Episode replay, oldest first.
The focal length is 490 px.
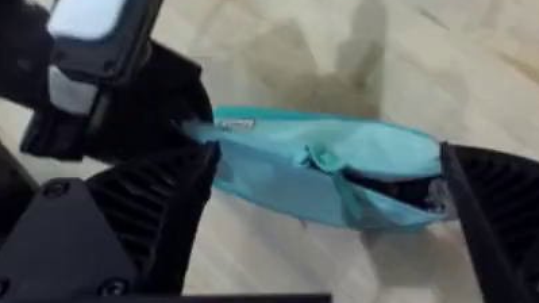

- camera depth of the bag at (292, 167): 35 centimetres
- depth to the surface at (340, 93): 44 centimetres
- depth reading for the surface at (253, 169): 38 centimetres
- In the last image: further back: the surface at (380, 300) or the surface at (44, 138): The surface at (380, 300)
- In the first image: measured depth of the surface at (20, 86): 29 centimetres
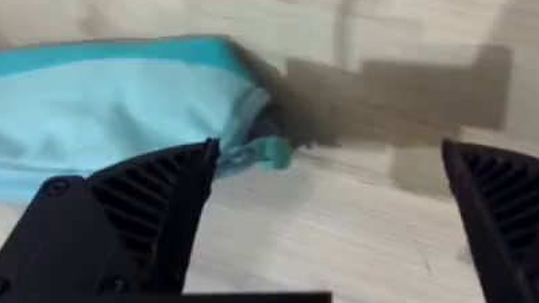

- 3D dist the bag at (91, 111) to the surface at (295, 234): 14 centimetres
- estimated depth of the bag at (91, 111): 26 centimetres
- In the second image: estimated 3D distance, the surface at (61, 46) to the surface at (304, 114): 15 centimetres
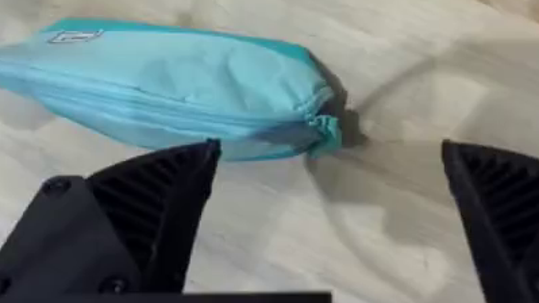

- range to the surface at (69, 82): 30 centimetres
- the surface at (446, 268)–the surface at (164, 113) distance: 22 centimetres
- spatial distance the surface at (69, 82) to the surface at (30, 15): 16 centimetres
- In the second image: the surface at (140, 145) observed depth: 25 centimetres
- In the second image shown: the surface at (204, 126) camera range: 25 centimetres
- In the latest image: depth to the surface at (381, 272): 36 centimetres
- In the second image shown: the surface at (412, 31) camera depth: 24 centimetres
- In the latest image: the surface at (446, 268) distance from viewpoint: 34 centimetres
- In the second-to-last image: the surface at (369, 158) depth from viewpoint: 28 centimetres
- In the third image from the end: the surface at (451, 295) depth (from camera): 38 centimetres
